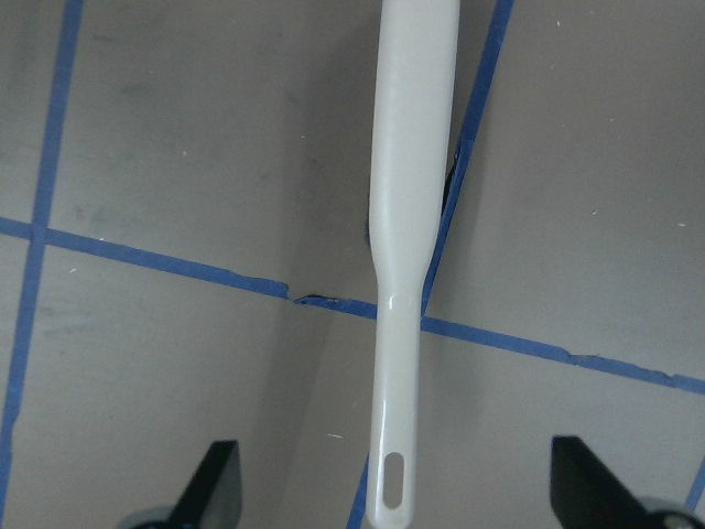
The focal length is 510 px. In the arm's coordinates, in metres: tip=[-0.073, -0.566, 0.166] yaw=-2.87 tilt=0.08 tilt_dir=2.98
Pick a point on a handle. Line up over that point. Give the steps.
Handle: pixel (420, 28)
Spot straight below the gripper: (355, 319)
Offset right in the image ~ 0.027 m
Offset up in the image ~ 0.153 m
Image right, in the arm's axes = (cos(yaw), sin(yaw)) = (cos(-2.87), sin(-2.87)) = (-0.963, -0.268)
Image up, in the arm's axes = (-sin(yaw), cos(yaw)) = (0.268, -0.963)
Move = offset right * image right + offset up * image up = 0.027 * (-0.963, -0.268) + 0.153 * (0.268, -0.963) = (0.015, -0.155) m
Goal = tip + move = (-0.073, -0.566) + (0.015, -0.155) = (-0.058, -0.721) m
Distance to move = sqrt(0.015**2 + (-0.155)**2) = 0.156 m
Lined up before moving (within 0.02 m)? 0.156 >= 0.02, so no
